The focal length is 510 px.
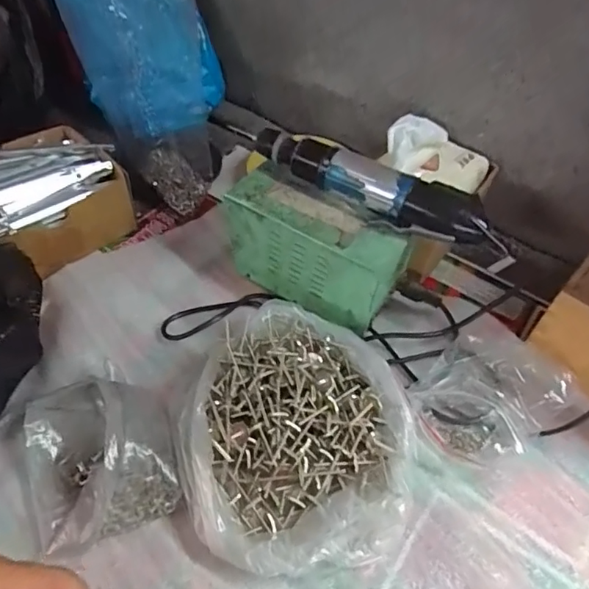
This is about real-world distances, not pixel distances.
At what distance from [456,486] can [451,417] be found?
0.05 metres

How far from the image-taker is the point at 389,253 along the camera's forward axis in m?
0.41

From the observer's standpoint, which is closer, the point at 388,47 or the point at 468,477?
the point at 468,477

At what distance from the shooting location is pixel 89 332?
44.3 cm

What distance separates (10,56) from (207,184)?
0.26 meters

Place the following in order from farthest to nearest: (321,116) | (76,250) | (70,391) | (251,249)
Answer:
(321,116) > (76,250) > (251,249) > (70,391)

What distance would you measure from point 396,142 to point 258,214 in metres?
0.16

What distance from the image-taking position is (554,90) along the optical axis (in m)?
0.48

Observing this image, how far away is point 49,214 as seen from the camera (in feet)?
1.48

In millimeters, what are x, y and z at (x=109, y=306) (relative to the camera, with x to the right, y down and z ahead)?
(-168, 11, 463)

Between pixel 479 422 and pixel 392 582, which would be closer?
pixel 392 582

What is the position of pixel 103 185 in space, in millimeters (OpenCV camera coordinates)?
(-183, -105, 487)

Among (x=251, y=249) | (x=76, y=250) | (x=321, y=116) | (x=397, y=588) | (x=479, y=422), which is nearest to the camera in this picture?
(x=397, y=588)

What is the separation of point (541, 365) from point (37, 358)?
1.366ft

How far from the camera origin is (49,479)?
361mm

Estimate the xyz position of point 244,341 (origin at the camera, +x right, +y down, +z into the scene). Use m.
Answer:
(-0.041, 0.039, 0.419)

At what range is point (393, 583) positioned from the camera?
0.34 meters

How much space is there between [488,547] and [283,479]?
0.15m

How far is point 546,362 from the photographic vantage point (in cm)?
42.0

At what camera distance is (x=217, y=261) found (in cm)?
51.7

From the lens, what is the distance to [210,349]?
17.56 inches

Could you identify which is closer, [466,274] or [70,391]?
[70,391]

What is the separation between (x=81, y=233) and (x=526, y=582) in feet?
1.58
